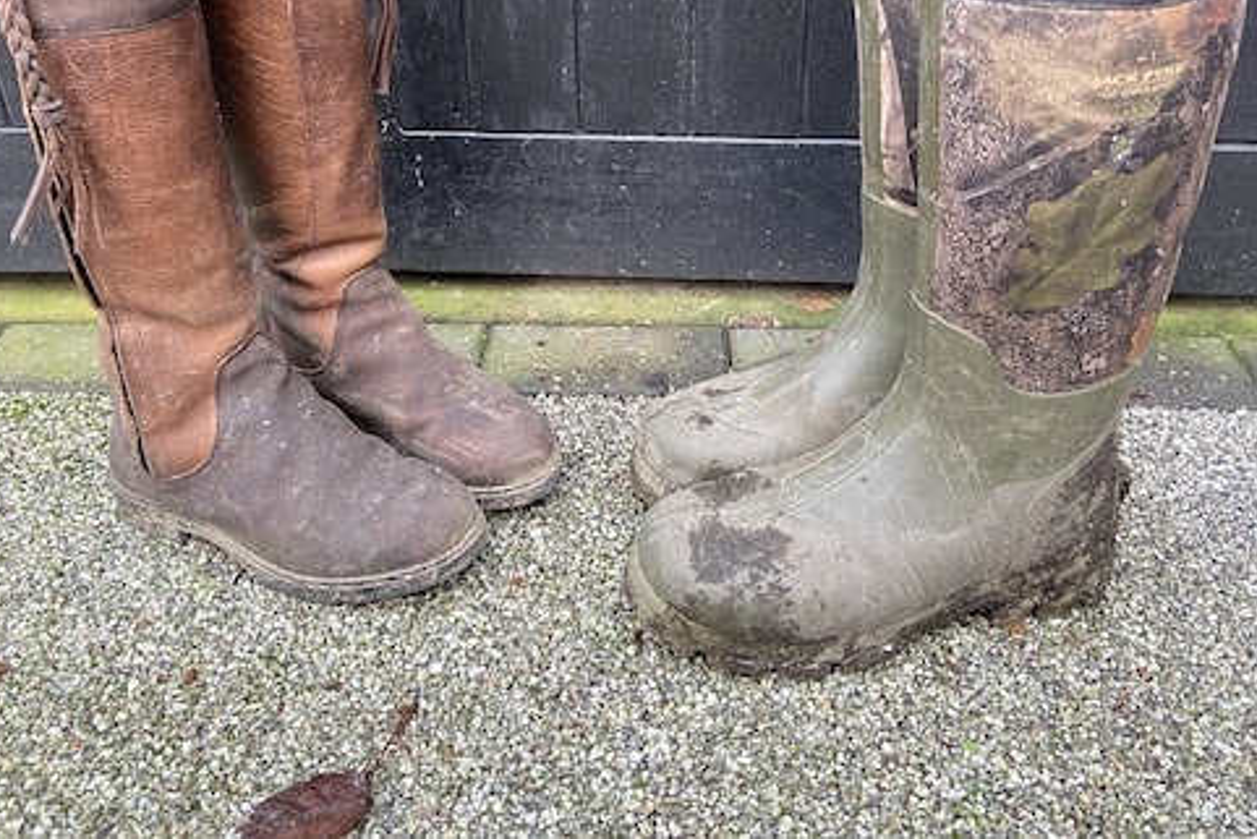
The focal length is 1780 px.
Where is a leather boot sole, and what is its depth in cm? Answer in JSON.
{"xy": [296, 578], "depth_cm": 94.3}
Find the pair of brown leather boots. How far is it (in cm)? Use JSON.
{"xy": [241, 199], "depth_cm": 100.2}
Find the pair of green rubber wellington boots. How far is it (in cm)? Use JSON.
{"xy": [965, 275], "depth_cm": 84.7}
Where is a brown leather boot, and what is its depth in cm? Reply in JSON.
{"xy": [184, 239], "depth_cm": 91.3}
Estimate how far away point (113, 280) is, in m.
0.91
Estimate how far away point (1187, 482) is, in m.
1.04
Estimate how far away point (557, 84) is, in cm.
120.8
